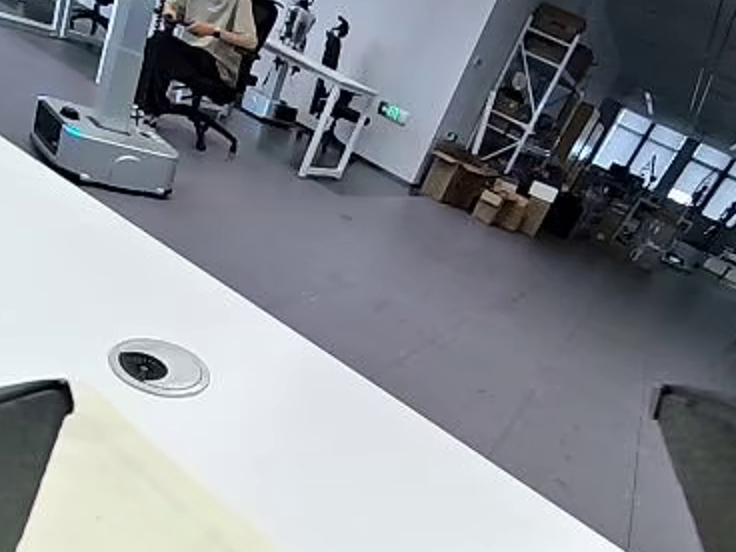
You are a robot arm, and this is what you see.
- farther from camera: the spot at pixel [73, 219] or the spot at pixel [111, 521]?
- the spot at pixel [73, 219]
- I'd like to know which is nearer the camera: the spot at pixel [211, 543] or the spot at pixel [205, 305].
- the spot at pixel [211, 543]
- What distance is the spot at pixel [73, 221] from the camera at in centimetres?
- about 49.9 centimeters
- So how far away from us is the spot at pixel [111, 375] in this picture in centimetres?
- about 33.6 centimeters
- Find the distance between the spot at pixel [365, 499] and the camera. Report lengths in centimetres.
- about 32.2 centimeters
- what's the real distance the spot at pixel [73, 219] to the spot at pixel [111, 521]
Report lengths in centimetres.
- about 32.6 centimeters
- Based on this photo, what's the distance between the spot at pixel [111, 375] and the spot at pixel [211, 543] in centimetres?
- about 12.7 centimeters
